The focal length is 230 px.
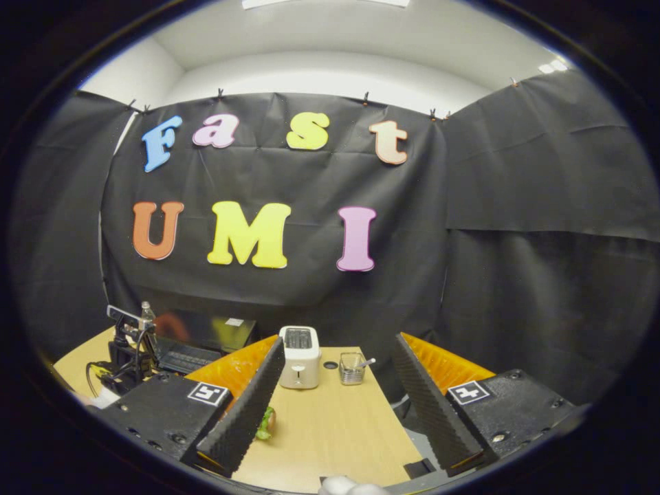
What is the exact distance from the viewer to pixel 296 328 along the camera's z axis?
2.303 ft

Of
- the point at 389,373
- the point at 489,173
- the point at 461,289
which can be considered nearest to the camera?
the point at 489,173

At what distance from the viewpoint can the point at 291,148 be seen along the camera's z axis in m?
0.90

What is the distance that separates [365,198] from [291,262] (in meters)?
0.44

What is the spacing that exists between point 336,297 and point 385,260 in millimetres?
280

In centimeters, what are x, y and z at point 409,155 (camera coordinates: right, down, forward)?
(38.3, -50.7, 94.3)

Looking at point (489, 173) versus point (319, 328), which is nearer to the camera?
point (489, 173)

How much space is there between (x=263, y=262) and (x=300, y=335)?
39.2cm

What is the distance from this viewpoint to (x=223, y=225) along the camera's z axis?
867 mm

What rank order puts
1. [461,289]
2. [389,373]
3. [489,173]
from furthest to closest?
[389,373] > [461,289] > [489,173]

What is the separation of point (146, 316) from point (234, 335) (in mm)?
444

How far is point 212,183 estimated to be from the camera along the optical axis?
2.829 feet

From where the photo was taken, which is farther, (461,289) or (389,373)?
(389,373)

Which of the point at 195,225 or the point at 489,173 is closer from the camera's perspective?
the point at 489,173

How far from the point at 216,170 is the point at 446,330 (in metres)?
1.35

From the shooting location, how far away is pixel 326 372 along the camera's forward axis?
645mm

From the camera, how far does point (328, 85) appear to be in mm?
925

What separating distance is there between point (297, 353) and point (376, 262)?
559 millimetres

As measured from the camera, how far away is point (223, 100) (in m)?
0.85

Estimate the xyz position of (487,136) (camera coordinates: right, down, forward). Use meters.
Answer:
(0.661, -0.539, 0.642)

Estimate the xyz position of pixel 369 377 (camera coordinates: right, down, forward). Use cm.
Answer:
(13.2, 48.7, 61.2)

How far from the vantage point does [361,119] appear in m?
0.94

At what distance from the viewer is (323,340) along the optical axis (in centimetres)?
92.1
